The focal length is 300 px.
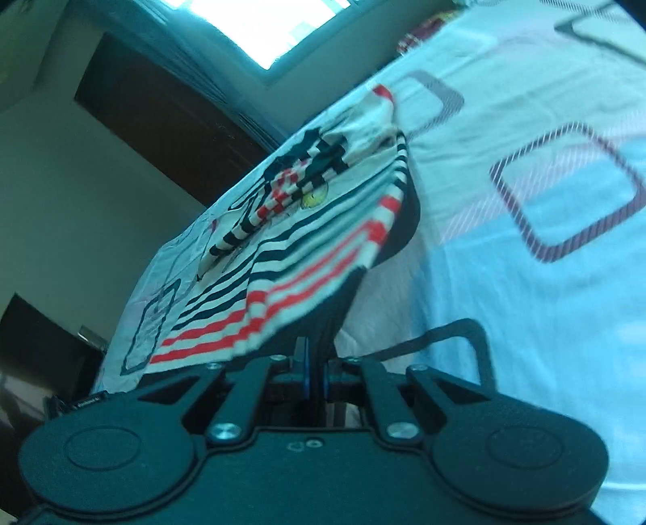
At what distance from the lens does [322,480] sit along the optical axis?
45mm

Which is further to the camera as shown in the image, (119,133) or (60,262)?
(119,133)

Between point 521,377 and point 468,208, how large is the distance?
12.8 centimetres

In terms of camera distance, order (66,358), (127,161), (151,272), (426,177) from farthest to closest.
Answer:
(127,161) > (66,358) > (151,272) > (426,177)

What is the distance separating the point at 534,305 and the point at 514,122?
183mm

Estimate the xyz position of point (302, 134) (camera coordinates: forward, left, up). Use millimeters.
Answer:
(650, 38, 333)

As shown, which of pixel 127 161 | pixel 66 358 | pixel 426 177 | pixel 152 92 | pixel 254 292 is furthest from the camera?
pixel 127 161

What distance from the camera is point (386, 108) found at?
0.371m

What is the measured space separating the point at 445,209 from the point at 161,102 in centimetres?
239.1

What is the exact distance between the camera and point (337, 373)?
0.328 feet

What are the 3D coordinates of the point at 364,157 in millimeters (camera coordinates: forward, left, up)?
(337, -55, 143)

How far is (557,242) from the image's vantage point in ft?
0.434

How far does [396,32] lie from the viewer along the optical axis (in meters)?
1.418

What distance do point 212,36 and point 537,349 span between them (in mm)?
2326

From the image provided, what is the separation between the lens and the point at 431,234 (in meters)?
0.210

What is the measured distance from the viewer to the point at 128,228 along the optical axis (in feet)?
6.212

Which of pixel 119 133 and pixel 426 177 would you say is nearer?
pixel 426 177

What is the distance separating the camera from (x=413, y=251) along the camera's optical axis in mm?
216

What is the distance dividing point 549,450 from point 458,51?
1.796 ft

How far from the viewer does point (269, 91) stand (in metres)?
1.788

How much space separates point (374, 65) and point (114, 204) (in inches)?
83.05

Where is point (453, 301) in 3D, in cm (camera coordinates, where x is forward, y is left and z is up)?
(16.8, -8.1, -1.5)

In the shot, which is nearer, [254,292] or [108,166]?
[254,292]
